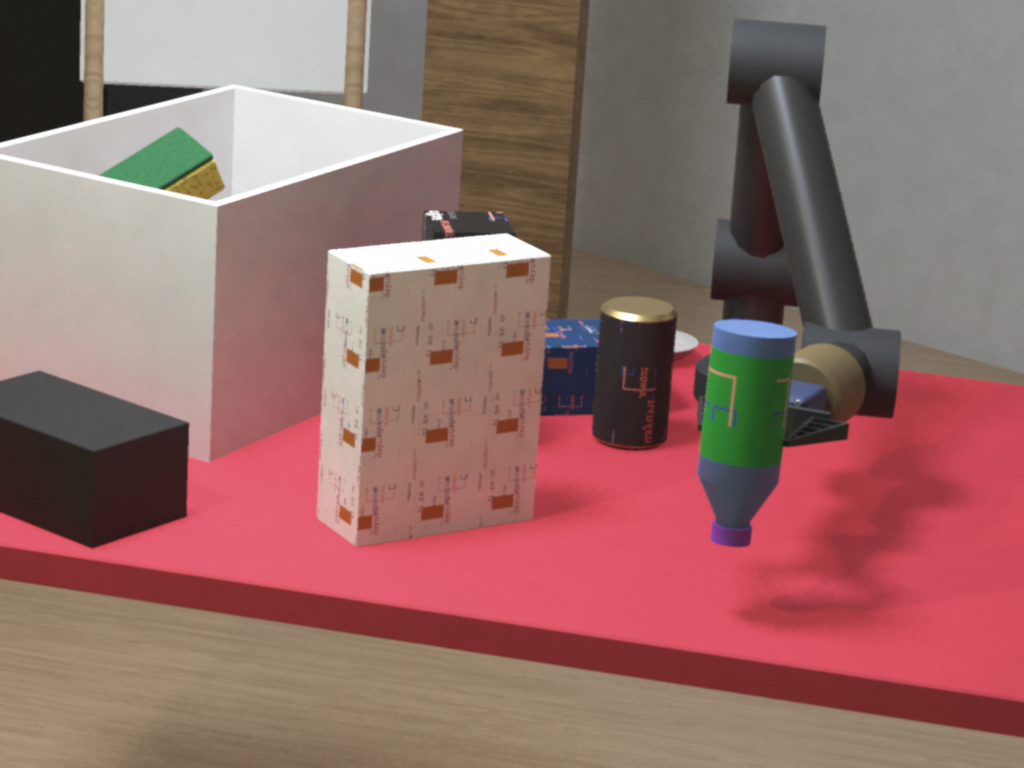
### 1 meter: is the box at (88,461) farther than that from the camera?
Yes.

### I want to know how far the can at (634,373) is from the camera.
Approx. 2.40 meters.

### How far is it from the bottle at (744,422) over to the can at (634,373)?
Approx. 0.39 meters.

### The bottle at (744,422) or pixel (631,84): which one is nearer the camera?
The bottle at (744,422).

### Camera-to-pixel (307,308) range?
Approx. 2.41 meters.

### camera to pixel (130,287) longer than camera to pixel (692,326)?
No.

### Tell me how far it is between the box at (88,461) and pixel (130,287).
Approx. 0.26 meters.

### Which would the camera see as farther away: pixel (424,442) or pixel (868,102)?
Pixel (868,102).

